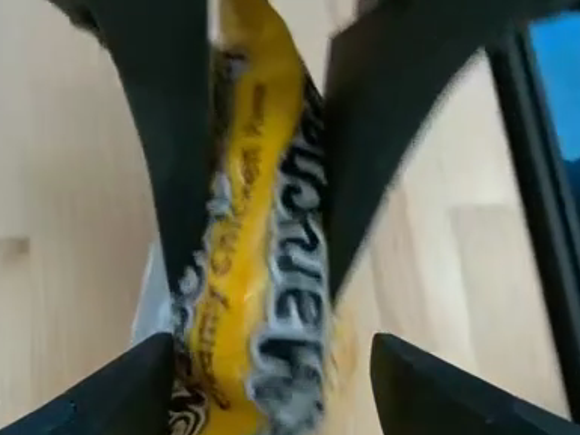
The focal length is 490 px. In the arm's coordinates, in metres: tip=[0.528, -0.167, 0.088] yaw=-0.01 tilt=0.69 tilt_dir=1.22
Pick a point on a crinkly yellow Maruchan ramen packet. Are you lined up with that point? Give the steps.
Crinkly yellow Maruchan ramen packet: at (261, 343)
Where the gripper would land if lowered vertically: (269, 351)
Offset right in the picture ~ -0.007 m
Offset up in the picture ~ 0.000 m
Picture right, in the arm's axes = (cos(yaw), sin(yaw)) = (cos(-0.01), sin(-0.01)) = (1.000, -0.010)
Picture up, in the arm's axes = (-sin(yaw), cos(yaw)) = (0.010, 1.000)
Move = offset right * picture right + offset up * picture up = -0.007 * (1.000, -0.010) + 0.000 * (0.010, 1.000) = (-0.007, 0.000) m
New position = tip + move = (0.528, -0.167) + (-0.007, 0.000) = (0.521, -0.167) m
Length of the move = sqrt((-0.007)**2 + 0.000**2) = 0.007 m
Lined up (within 0.02 m)? 0.007 < 0.02, so yes
